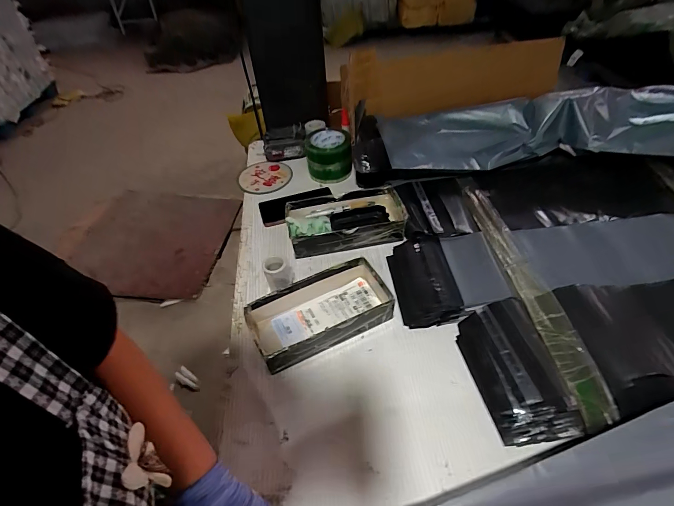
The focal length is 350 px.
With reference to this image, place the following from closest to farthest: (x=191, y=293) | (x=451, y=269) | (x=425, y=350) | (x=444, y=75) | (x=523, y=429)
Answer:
1. (x=523, y=429)
2. (x=425, y=350)
3. (x=451, y=269)
4. (x=444, y=75)
5. (x=191, y=293)

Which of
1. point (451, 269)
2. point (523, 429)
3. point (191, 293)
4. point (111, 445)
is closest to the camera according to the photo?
point (111, 445)

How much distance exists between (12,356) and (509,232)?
2.288ft

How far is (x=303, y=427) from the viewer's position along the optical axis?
46.0 centimetres

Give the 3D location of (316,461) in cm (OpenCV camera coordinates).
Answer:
(-2.5, 26.1, 43.3)

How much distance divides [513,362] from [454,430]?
12.0cm

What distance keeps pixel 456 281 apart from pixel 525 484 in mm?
300

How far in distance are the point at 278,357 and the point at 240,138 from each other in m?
1.552

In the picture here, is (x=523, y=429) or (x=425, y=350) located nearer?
(x=523, y=429)

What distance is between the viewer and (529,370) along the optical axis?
0.461m

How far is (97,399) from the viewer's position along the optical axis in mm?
245

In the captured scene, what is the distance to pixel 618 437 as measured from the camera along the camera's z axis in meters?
0.384

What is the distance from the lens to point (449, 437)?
17.29 inches

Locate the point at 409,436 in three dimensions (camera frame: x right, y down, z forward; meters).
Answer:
(0.093, 0.235, 0.445)

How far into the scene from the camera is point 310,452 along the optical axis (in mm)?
441

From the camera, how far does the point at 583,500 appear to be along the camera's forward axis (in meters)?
0.335

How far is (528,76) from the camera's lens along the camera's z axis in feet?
3.402

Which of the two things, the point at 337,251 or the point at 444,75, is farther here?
the point at 444,75

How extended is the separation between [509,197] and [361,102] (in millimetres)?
468

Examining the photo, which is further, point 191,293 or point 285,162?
point 191,293

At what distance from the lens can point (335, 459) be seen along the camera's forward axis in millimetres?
434

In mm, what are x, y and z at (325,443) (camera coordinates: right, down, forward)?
(-16, 245, 447)

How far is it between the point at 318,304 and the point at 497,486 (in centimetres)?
33.5
